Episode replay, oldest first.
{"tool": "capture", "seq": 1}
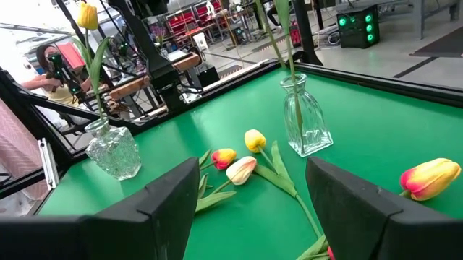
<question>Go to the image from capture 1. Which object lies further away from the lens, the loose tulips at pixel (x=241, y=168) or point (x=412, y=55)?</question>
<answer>point (x=412, y=55)</answer>
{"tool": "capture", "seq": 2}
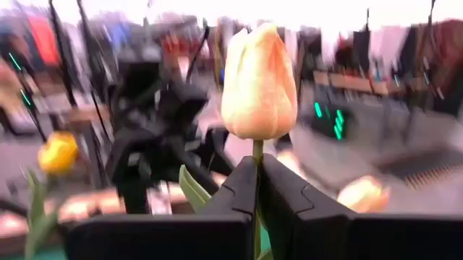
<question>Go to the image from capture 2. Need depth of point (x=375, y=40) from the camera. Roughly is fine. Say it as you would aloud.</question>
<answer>three hundred twenty-four centimetres</answer>
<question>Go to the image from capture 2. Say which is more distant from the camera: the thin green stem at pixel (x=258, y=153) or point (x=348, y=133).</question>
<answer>point (x=348, y=133)</answer>
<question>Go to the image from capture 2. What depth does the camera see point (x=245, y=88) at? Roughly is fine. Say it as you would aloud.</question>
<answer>nine centimetres</answer>
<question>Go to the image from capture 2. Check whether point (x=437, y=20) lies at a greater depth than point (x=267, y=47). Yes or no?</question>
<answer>yes</answer>
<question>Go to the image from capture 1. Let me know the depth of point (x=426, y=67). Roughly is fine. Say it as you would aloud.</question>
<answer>two hundred eight centimetres</answer>
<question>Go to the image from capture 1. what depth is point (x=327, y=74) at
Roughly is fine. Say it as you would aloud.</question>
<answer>fifty-seven centimetres</answer>
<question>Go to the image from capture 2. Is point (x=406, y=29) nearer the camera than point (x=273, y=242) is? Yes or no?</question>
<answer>no</answer>
